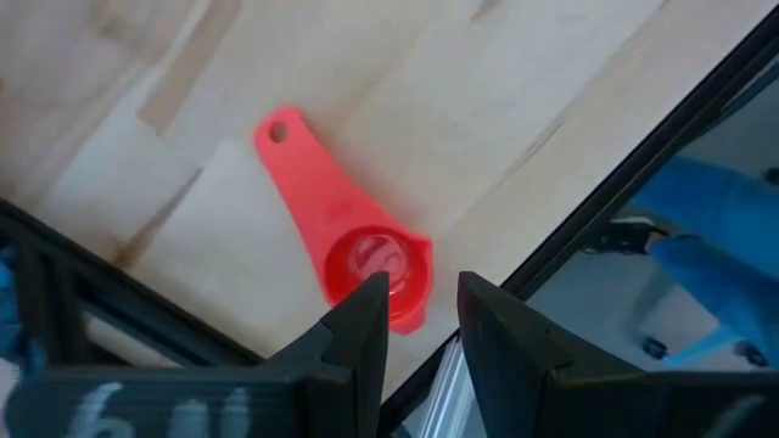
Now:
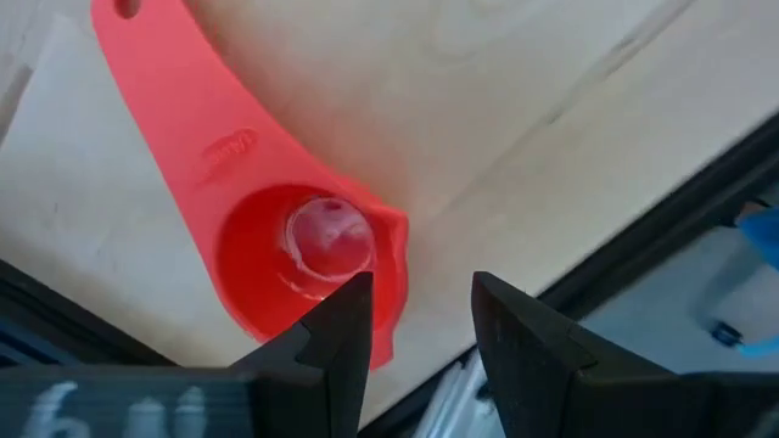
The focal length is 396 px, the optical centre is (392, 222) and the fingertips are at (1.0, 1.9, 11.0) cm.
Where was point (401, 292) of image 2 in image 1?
[429, 286]
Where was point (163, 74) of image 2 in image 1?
[303, 175]
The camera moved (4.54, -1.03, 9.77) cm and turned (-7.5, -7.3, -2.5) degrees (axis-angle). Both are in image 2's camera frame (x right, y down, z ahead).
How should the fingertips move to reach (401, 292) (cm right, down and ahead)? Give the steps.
Match in image 1: (429, 286)
Lens distortion: small
With the camera's turn undone = (429, 286) rotated by (7.5, 7.3, 2.5) degrees = (478, 237)
Shift in x = 478 - 401 = 77 px
Pixels from centre = 478 - 392 = 86 px
Depth = (focal length × move right - pixels from centre × move ahead) / shift = (396 × 4.54 - 86 × 9.77) / 77 = (1797.84 - 840.22) / 77 = 957.62 / 77 = 12.4 cm
Right of the camera = (x - centre x) × depth / focal length = (401 - 392) × 12.4 / 396 = 0.3 cm
Down from the camera = (y - centre y) × depth / focal length = (292 - 222) × 12.4 / 396 = 2.2 cm
From the fingertips = (right, down, depth) - fingertips = (0.3, 2.2, 12.4) - (1.0, 1.9, 11.0) = (-0.7, 0.3, 1.4) cm
Between the fingers? maybe
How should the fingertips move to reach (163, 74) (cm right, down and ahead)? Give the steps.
Match in image 1: (303, 175)
Lens distortion: small
With the camera's turn undone = (303, 175) rotated by (7.5, 7.3, 2.5) degrees = (357, 120)
Shift in x = 357 - 163 = 194 px
Pixels from centre = 357 - 392 = -35 px
Depth = (focal length × move right - pixels from centre × move ahead) / shift = (396 × 4.54 - (-35) × 9.77) / 194 = (1797.84 - (-341.95)) / 194 = 2139.79 / 194 = 11.0 cm
Right of the camera = (x - centre x) × depth / focal length = (163 - 392) × 11.0 / 396 = -6.4 cm
Down from the camera = (y - centre y) × depth / focal length = (74 - 222) × 11.0 / 396 = -4.1 cm
From the fingertips = (right, down, depth) - fingertips = (-6.4, -4.1, 11.0) - (1.0, 1.9, 11.0) = (-7.4, -6.0, 0.0) cm
Between the fingers? no
